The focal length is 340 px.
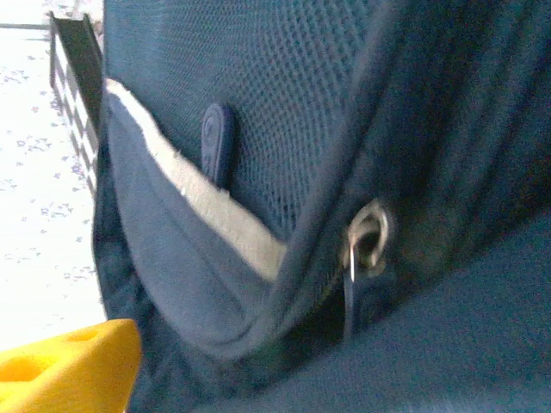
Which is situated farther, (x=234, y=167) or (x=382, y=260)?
(x=234, y=167)

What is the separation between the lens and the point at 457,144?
0.07 metres

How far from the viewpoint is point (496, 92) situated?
63 millimetres

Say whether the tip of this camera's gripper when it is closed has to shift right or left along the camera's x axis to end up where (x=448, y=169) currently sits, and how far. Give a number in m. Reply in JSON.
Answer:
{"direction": "right", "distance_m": 0.035}

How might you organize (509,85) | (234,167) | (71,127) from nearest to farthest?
(509,85), (234,167), (71,127)

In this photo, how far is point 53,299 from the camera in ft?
1.82

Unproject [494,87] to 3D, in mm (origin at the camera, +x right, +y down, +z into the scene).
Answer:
(41, -22, 63)

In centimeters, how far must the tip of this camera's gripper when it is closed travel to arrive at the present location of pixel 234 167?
5.0

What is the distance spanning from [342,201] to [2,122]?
659mm

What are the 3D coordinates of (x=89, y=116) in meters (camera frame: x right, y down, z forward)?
(-0.240, -0.115, 0.427)

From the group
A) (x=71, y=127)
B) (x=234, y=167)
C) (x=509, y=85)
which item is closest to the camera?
(x=509, y=85)

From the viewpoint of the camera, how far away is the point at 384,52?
63mm

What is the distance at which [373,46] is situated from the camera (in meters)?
0.06

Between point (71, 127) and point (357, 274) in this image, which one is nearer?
point (357, 274)

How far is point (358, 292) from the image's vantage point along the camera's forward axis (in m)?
0.07

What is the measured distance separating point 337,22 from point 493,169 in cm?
4.4

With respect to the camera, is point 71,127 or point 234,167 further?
point 71,127

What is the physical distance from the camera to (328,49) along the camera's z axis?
0.07m

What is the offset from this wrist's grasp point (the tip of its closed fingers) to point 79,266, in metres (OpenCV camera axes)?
(-0.344, 0.069, 0.486)

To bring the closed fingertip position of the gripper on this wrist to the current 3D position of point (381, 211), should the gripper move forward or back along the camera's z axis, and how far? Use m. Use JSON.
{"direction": "back", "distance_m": 0.023}

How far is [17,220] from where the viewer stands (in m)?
0.53

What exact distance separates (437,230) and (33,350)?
93 millimetres

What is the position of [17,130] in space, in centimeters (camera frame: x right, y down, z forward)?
(-42.4, -12.4, 54.3)

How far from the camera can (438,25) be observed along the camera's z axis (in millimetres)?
62

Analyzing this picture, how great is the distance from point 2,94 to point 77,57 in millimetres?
213

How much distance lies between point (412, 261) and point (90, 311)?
0.65m
